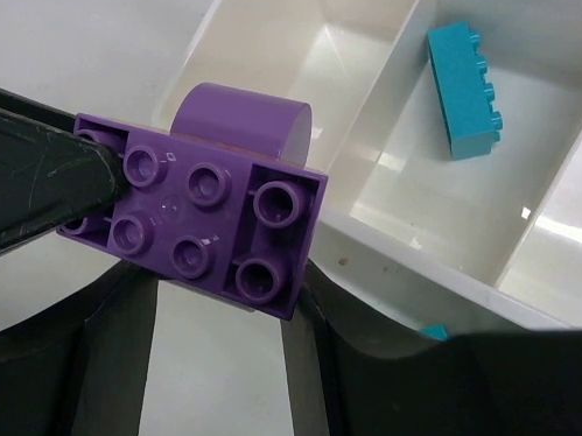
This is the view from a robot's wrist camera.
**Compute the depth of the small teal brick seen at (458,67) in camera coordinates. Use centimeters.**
I'd say 22.9 centimeters.

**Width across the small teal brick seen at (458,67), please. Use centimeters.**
2.5 centimeters wide.

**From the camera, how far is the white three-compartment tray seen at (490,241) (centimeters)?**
I'd estimate 23.4 centimeters.

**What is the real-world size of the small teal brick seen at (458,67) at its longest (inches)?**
Roughly 2.7 inches at its longest.

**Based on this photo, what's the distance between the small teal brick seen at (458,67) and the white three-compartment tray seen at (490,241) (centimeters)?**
About 9.0 centimeters apart.

